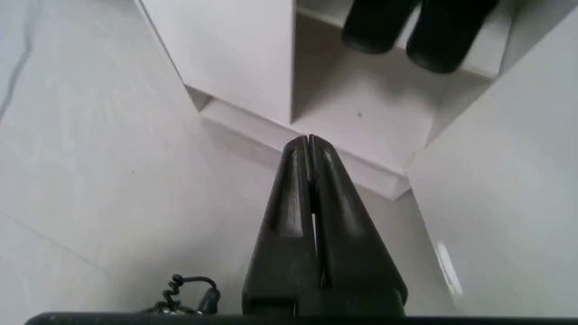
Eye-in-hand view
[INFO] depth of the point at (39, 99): 88.5 cm
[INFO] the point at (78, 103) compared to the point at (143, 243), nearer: the point at (143, 243)
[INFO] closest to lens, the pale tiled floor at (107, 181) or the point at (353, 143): the point at (353, 143)
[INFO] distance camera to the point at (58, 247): 73.5 cm
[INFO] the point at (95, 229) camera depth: 74.4 cm
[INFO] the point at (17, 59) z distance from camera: 95.4 cm
